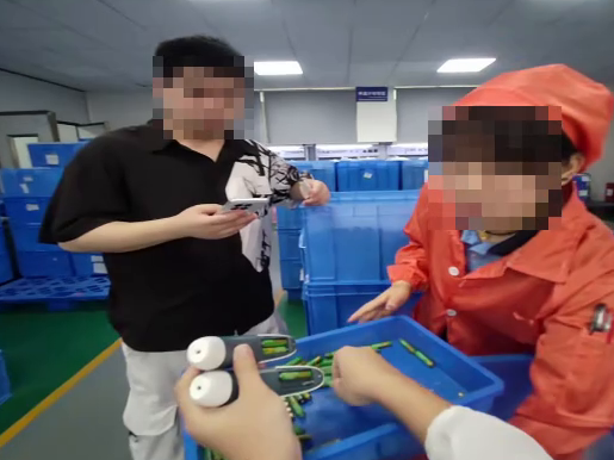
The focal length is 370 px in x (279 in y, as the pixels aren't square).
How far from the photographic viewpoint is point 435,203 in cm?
62.7

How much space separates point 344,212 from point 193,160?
40.4cm

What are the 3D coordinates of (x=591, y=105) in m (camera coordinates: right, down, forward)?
(0.315, -0.182, 0.358)

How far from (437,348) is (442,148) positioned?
415 mm

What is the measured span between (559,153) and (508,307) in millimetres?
320

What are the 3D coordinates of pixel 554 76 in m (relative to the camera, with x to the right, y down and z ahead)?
(0.289, -0.238, 0.379)

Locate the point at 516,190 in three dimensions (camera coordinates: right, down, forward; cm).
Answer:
(31.6, -7.8, 51.7)

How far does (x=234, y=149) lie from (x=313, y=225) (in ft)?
1.09

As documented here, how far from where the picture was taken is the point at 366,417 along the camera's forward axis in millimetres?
522

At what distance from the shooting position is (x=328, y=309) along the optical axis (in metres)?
1.09

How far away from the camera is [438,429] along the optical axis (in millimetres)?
345

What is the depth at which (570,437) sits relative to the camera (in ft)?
1.36

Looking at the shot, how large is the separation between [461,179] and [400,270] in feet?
1.01

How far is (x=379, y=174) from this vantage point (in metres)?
2.40

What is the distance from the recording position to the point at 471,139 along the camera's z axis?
432mm

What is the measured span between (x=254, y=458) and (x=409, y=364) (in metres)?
0.37

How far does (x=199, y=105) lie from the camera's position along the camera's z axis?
33.61 inches

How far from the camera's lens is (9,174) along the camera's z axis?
2.95 meters

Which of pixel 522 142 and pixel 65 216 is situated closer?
pixel 522 142
